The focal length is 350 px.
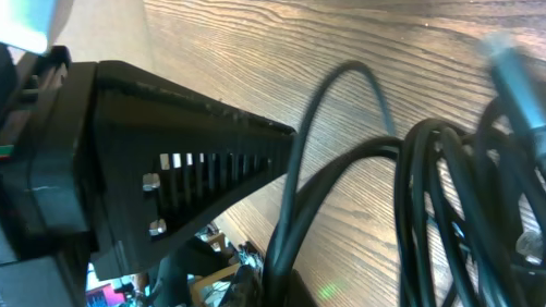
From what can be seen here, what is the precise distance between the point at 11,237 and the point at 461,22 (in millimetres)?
221

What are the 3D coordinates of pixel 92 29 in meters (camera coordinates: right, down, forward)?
(-0.377, -0.258, 0.742)

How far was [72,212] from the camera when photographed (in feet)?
0.28

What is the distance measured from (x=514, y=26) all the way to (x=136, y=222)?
195mm

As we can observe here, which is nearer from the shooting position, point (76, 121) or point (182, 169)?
point (76, 121)

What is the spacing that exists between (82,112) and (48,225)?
0.03 meters

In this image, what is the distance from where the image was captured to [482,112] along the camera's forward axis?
198 mm

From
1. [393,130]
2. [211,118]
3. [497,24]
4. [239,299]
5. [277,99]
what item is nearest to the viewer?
[239,299]

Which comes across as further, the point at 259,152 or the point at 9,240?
the point at 259,152

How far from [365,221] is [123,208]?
24.0 cm

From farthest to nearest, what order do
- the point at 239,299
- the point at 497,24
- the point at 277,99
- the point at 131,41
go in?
the point at 131,41 > the point at 277,99 > the point at 497,24 > the point at 239,299

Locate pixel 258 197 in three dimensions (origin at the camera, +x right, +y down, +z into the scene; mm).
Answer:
(-19, 61, 492)

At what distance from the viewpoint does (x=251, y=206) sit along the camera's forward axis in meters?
0.52

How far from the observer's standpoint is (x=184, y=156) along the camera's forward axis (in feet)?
0.42

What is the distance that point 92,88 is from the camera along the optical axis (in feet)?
0.36

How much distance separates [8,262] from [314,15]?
0.27 m

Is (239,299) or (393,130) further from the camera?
(393,130)

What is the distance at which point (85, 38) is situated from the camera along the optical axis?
2.438 ft

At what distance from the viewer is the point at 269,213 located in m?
0.47

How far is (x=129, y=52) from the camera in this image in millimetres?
777

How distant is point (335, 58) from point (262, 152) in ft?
0.58

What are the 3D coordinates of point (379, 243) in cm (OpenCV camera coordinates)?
(9.2, 7.8, 30.3)

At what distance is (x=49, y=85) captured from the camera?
0.12 meters
